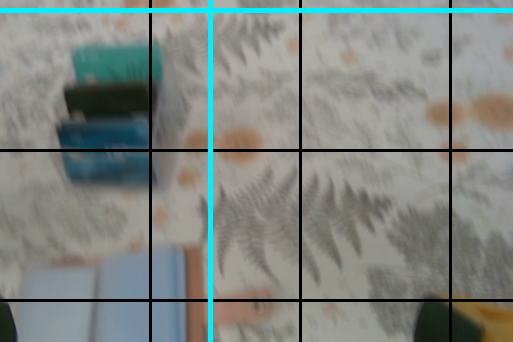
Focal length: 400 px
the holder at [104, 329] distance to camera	30.2 cm.
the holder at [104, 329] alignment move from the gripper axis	Left: 8.3 cm, down: 17.0 cm.
